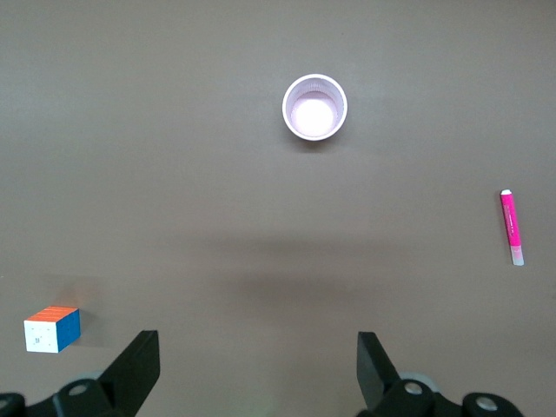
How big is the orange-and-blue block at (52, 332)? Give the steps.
True span ≈ 8.6 cm
Edge pixels: (52, 306), (52, 352)
Apparent span = 352 − 306 = 46 px
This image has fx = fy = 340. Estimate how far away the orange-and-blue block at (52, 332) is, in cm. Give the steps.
Depth = focal length × true span / apparent span = 340 × 8.6 / 46 = 63.6 cm
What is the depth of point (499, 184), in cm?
55.4
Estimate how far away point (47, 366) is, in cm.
67.5
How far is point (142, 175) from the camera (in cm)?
59.7
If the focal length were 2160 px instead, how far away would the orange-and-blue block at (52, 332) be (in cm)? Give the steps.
Depth = focal length × true span / apparent span = 2160 × 8.6 / 46 = 403.8 cm
